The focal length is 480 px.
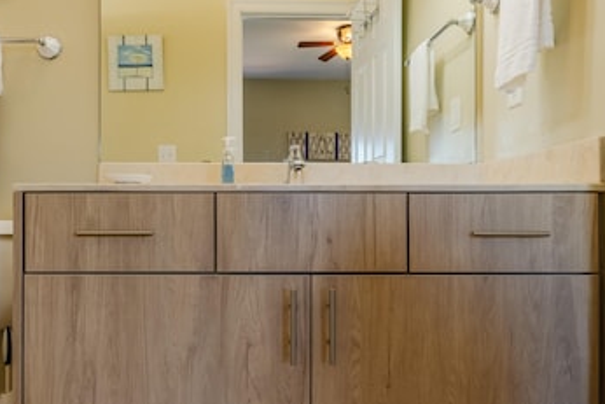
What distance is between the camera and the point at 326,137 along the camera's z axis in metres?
1.56

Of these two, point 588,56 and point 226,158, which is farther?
point 226,158

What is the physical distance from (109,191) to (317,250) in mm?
454

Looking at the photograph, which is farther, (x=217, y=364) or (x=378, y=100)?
(x=378, y=100)

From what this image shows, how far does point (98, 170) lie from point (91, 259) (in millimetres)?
636

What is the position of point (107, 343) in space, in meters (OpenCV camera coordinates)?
(-0.41, 0.29, 0.96)

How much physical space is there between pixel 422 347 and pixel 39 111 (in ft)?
4.56

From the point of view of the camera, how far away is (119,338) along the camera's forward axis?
96 cm

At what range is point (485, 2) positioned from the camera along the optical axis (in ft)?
4.95

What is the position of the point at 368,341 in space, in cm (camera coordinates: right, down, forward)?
(13, 29, 101)

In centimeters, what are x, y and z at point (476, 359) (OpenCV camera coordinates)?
(36, 33, 103)

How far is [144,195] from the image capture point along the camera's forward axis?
984 mm

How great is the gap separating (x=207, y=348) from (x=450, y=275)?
1.74 ft

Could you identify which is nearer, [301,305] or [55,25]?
[301,305]

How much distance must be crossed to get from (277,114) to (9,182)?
0.93 meters

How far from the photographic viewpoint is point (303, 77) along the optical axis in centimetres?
157

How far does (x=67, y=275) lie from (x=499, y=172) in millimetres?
1214

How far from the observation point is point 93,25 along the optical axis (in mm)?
1568

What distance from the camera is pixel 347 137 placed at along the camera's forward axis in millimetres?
1575

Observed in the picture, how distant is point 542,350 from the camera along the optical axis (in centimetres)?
104

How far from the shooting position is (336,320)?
3.30ft
